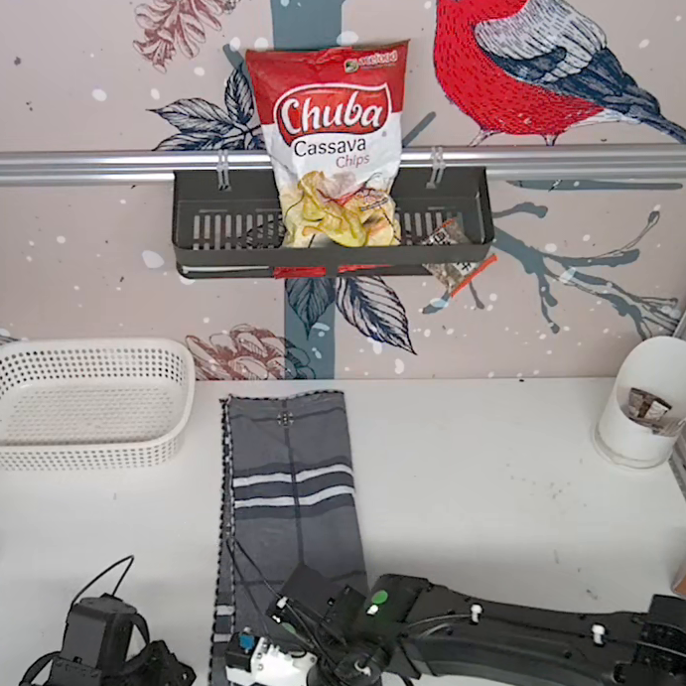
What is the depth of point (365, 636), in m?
0.611
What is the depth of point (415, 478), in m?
1.119
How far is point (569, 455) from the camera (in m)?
1.141
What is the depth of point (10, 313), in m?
1.165
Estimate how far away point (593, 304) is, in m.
1.182
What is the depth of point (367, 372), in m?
1.263
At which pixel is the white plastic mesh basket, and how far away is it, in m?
(72, 403), 1.226 m
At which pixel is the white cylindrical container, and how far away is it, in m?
(661, 381), 1.079 m
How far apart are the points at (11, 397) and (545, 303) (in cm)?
90.6
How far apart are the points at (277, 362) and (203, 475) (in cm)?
25.9
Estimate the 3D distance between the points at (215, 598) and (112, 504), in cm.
23.2
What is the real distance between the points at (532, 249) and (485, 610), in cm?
72.5
